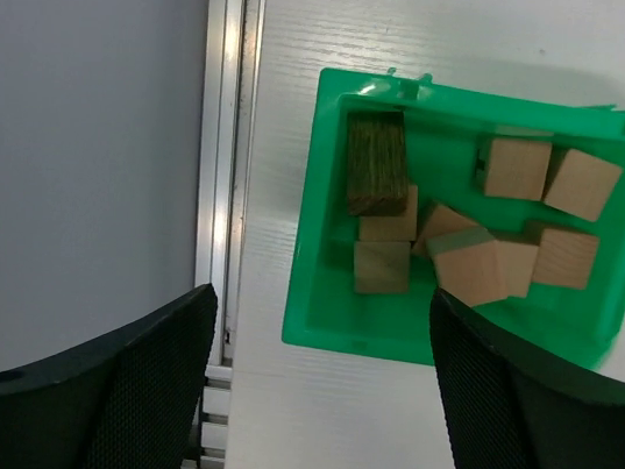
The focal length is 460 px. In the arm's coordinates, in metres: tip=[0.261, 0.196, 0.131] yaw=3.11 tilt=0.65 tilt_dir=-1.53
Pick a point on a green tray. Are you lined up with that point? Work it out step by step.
Green tray: at (576, 325)
Spot straight below the gripper: (339, 229)
Offset right in the picture ≈ 0.132 m
Offset up in the picture ≈ -0.049 m
Picture right, in the arm's axes = (cos(yaw), sin(yaw)) = (cos(3.11), sin(3.11)) = (-1.000, 0.032)
Picture up, in the arm's axes = (-sin(yaw), cos(yaw)) = (-0.032, -1.000)
Move = offset right · picture right + offset up · picture up = 0.132 · (-1.000, 0.032) + (-0.049) · (-0.032, -1.000) = (-0.130, 0.053) m
Target = tip + move = (0.261, 0.196) + (-0.130, 0.053) = (0.131, 0.249) m
Distance to move = √((-0.130)² + 0.053²) = 0.140 m
Lined up (within 0.02 m)? 0.140 ≥ 0.02, so no
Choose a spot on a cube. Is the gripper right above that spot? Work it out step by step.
Cube: at (517, 163)
Spot straight below the gripper: (339, 229)
Offset right in the picture ≈ 0.088 m
Offset up in the picture ≈ 0.039 m
Picture right, in the arm's axes = (cos(yaw), sin(yaw)) = (cos(3.11), sin(3.11)) = (-1.000, 0.032)
Picture up, in the arm's axes = (-sin(yaw), cos(yaw)) = (-0.032, -1.000)
Move = offset right · picture right + offset up · picture up = 0.088 · (-1.000, 0.032) + 0.039 · (-0.032, -1.000) = (-0.089, -0.036) m
Target = tip + move = (0.261, 0.196) + (-0.089, -0.036) = (0.172, 0.160) m
Distance to move = √((-0.089)² + (-0.036)²) = 0.096 m
Lined up (within 0.02 m)? 0.096 ≥ 0.02, so no
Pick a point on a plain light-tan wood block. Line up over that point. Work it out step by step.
Plain light-tan wood block: at (581, 179)
Spot straight below the gripper: (339, 229)
Offset right in the picture ≈ 0.121 m
Offset up in the picture ≈ 0.031 m
Picture right, in the arm's axes = (cos(yaw), sin(yaw)) = (cos(3.11), sin(3.11)) = (-1.000, 0.032)
Picture up, in the arm's axes = (-sin(yaw), cos(yaw)) = (-0.032, -1.000)
Move = offset right · picture right + offset up · picture up = 0.121 · (-1.000, 0.032) + 0.031 · (-0.032, -1.000) = (-0.122, -0.027) m
Target = tip + move = (0.261, 0.196) + (-0.122, -0.027) = (0.139, 0.169) m
Distance to move = √((-0.122)² + (-0.027)²) = 0.125 m
Already lined up (within 0.02 m)? 0.125 ≥ 0.02, so no
